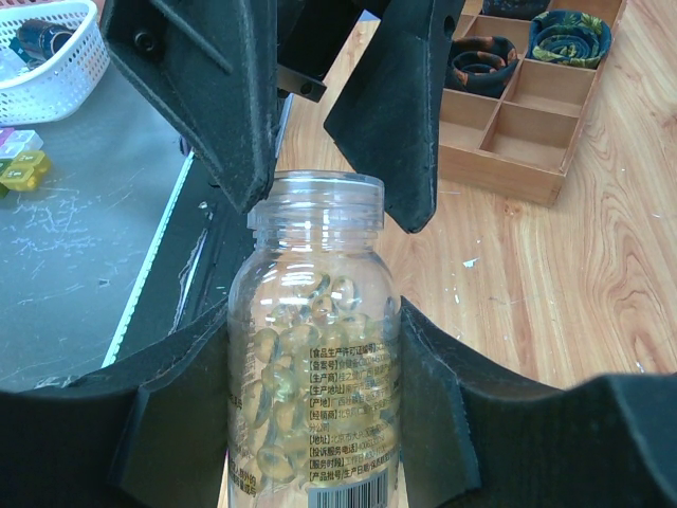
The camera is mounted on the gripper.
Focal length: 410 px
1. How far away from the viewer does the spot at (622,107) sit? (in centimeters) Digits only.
49.3
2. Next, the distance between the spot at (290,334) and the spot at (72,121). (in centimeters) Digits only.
70.6
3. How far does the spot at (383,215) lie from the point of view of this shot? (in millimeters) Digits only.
117
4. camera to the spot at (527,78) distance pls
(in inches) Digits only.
19.6
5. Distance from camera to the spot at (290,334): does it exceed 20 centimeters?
No.
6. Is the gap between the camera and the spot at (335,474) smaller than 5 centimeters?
No.
